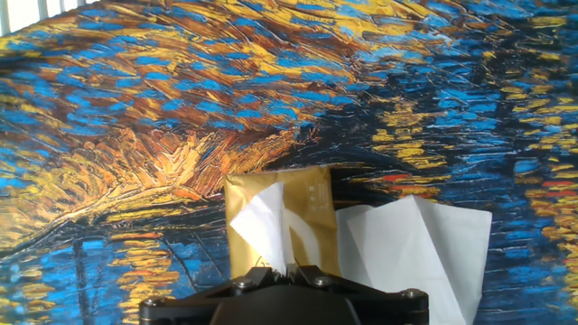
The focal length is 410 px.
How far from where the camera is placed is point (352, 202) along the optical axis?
373 millimetres

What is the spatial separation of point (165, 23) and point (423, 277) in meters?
0.325

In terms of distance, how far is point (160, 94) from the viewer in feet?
1.265

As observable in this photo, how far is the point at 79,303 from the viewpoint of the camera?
37.6cm

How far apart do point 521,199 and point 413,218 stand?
10.8 centimetres

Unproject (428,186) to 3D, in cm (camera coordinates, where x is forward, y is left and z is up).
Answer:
(37.1, -12.4, -2.5)

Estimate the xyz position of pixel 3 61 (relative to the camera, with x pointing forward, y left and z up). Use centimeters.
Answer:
(37.5, 26.5, 8.9)

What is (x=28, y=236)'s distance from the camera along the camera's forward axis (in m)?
0.382

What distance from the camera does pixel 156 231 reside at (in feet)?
1.237

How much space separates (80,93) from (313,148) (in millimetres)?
227

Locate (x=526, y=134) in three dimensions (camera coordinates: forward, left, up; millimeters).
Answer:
(372, -213, 22)

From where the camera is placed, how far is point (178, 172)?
380 mm

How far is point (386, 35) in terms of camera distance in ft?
1.252

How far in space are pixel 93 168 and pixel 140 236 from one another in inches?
3.09

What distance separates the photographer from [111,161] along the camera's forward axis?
383mm

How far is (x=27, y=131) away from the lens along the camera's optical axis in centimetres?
38.8

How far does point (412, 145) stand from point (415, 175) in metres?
0.027

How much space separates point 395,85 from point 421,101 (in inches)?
1.11
